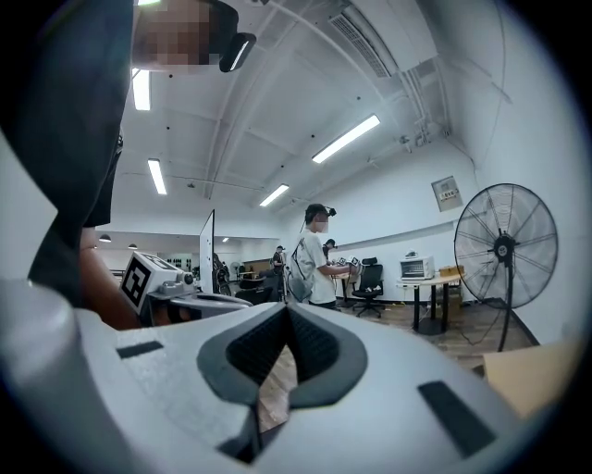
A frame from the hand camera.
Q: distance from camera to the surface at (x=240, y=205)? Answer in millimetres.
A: 4856
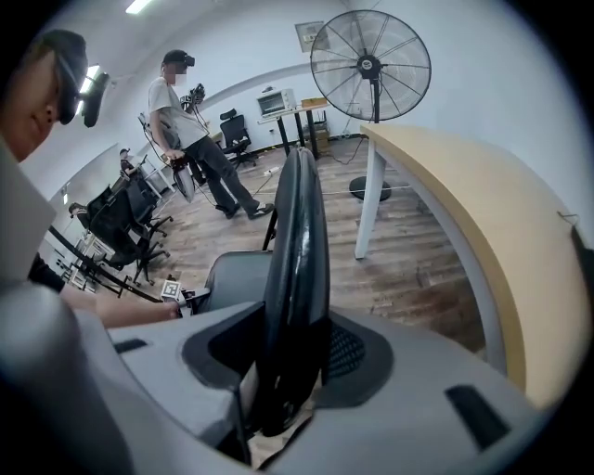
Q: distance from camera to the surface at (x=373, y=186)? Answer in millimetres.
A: 466
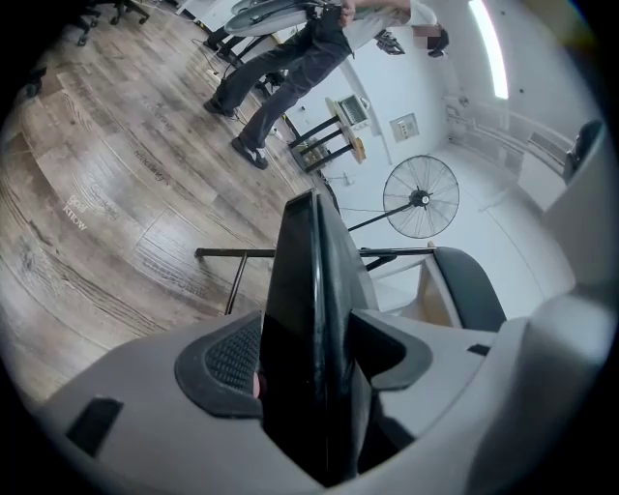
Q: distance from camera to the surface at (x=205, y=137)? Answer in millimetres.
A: 544
